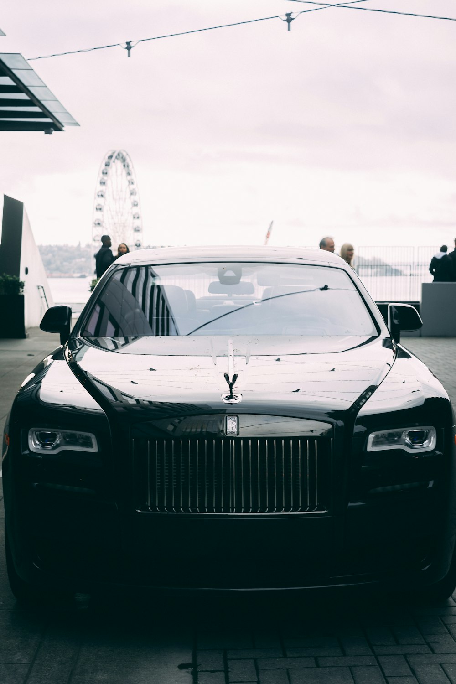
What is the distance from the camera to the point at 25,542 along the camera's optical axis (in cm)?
303

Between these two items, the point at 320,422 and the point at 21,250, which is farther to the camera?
the point at 21,250

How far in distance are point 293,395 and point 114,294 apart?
1.70 meters

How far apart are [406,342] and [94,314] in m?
12.7

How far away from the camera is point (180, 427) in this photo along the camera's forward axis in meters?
2.86

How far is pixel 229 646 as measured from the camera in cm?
298

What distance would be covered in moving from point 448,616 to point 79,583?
148cm

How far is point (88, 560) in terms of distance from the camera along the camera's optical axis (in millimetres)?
2930

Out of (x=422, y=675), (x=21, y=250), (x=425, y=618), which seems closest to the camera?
(x=422, y=675)

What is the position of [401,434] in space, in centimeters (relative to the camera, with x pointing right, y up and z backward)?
(63, -34, -296)

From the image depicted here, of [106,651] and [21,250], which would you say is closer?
[106,651]

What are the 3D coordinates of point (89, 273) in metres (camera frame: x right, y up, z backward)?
(-5.73, 2.84, -33.56)

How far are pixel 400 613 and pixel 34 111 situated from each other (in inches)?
434

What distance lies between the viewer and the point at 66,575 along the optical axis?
2.99m

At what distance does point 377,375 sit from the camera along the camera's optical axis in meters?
3.23

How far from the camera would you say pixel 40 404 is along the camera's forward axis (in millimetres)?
3053

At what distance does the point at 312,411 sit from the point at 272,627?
3.00ft

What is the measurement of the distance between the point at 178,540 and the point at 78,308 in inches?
1124

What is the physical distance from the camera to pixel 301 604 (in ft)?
11.2

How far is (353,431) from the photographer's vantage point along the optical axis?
9.44 feet

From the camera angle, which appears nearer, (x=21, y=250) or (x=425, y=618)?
(x=425, y=618)

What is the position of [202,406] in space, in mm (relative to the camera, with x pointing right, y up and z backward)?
(-90, -229, -2881)

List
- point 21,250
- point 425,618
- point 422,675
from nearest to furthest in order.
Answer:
point 422,675 → point 425,618 → point 21,250
